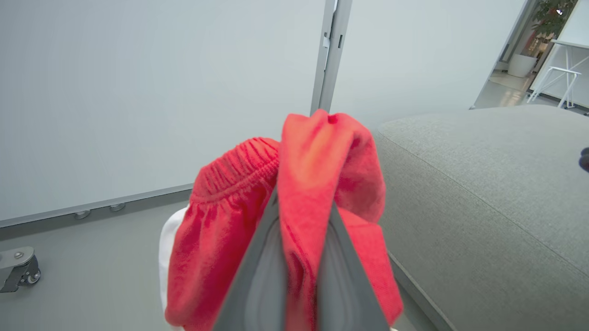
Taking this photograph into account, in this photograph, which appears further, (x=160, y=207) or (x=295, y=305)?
(x=160, y=207)

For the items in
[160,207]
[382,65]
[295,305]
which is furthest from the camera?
[382,65]

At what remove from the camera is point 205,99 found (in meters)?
0.555

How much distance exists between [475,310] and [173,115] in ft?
2.300

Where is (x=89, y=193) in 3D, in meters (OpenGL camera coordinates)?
(-0.511, -0.087, -0.541)

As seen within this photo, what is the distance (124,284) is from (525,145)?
35.98 inches

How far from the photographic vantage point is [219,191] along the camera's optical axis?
0.341 ft

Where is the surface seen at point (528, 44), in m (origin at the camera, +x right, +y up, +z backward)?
(4.117, 2.014, -3.768)

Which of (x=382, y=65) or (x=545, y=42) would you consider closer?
(x=382, y=65)

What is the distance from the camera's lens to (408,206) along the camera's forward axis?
0.433m

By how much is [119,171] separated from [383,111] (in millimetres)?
877

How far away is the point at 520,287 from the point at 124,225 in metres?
0.837

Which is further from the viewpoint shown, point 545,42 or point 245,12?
point 545,42

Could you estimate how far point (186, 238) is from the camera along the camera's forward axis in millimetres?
113

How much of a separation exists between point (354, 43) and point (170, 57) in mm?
496

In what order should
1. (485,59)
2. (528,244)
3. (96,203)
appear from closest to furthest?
(528,244)
(96,203)
(485,59)

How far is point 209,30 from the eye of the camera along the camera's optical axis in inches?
19.00

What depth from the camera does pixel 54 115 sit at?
0.430 metres

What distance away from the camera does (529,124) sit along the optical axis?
57.2 cm

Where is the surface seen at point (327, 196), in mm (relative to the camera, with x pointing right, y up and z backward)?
(11, -13, -75)

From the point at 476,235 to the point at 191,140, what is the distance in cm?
63.1

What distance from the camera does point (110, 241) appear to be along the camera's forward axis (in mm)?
561

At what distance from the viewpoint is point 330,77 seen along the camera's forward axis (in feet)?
2.280
